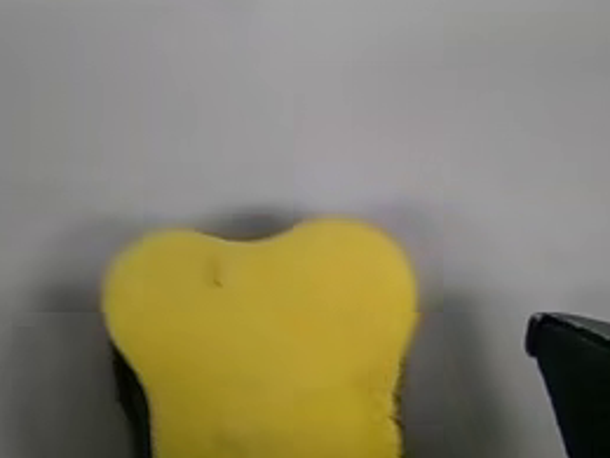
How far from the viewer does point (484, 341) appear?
0.118 meters

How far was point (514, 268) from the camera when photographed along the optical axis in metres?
0.122

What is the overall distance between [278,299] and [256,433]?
0.015 meters

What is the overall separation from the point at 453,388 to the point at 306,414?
2.7cm

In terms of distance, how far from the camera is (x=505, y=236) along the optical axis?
0.404ft

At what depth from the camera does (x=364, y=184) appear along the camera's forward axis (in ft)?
0.406

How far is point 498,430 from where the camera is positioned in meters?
0.115

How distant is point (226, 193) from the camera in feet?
0.395

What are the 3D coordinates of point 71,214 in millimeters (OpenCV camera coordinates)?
(-30, -2, 116)

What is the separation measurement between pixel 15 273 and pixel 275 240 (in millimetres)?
34

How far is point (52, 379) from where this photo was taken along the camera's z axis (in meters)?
0.108

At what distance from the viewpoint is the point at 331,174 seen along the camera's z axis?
4.86 inches

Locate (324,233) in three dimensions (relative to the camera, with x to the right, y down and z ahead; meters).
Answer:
(0.002, 0.001, 0.105)

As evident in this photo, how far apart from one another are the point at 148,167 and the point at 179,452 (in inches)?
1.65

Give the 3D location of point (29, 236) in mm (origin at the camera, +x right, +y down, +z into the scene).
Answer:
(-35, 1, 114)

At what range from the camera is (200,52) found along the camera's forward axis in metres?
0.127
